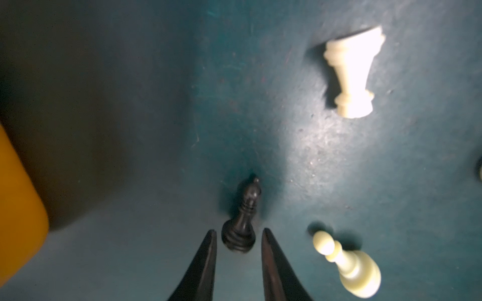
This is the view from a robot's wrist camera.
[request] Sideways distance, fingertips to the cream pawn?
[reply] Close to 58 mm to the right.
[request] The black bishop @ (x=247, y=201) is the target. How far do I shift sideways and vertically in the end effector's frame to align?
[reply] It's 5 mm to the right and 24 mm up in the gripper's frame.
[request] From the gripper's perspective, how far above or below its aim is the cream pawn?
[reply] Offset is 7 mm down.
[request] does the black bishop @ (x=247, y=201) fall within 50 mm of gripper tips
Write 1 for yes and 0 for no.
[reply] 1
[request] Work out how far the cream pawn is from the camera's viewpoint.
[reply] Approximately 91 mm.
